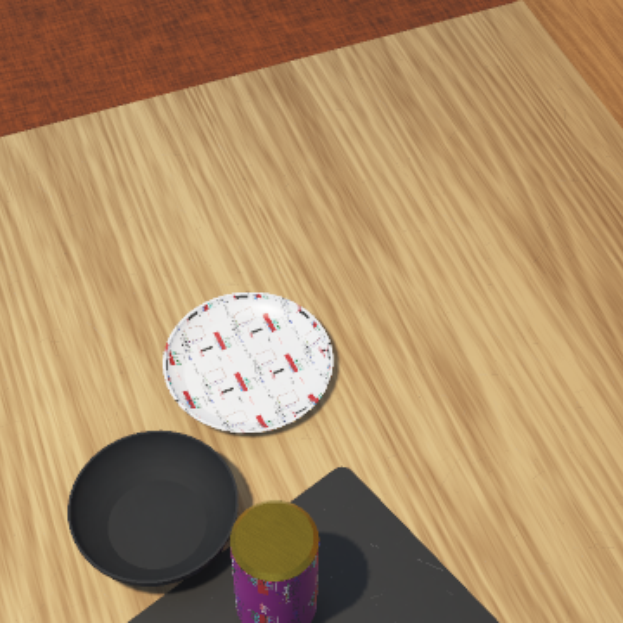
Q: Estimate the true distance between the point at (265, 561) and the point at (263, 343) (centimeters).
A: ~30.2 cm.
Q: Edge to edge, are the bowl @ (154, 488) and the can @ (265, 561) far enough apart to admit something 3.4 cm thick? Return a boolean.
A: False
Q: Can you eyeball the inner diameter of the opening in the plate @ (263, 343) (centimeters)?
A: ~15.2 cm.
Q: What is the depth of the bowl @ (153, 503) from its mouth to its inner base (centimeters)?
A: ~3.6 cm.
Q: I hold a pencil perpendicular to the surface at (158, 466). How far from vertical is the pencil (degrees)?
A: ~39 deg.
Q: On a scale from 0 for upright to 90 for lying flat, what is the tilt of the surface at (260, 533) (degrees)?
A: ~90 deg.
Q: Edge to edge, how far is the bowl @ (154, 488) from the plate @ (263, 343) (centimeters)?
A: ~3.1 cm.
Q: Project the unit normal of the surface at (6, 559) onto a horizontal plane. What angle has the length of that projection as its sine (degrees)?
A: ~0 deg.
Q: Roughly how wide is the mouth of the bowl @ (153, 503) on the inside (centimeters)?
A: ~13.7 cm.
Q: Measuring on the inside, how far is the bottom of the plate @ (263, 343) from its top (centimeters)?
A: ~1.4 cm.
